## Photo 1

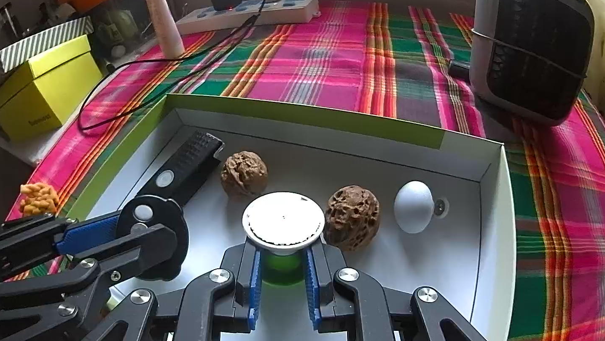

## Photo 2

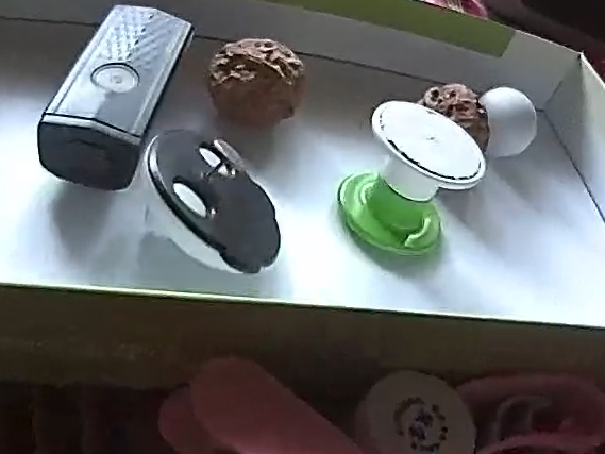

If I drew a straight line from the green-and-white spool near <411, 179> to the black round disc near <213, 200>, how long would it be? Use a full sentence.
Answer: A straight line from the green-and-white spool near <411, 179> to the black round disc near <213, 200> would be 5.6 cm long.
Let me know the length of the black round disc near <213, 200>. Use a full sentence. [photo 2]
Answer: The overall length of the black round disc near <213, 200> works out to 4.0 cm.
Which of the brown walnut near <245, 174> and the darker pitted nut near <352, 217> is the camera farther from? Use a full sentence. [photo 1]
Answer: As for the brown walnut near <245, 174> and the darker pitted nut near <352, 217>, the farther away is the brown walnut.
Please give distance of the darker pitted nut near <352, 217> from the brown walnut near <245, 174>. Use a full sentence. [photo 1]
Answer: The segment joining the darker pitted nut near <352, 217> and the brown walnut near <245, 174> has a length of 6.2 cm.
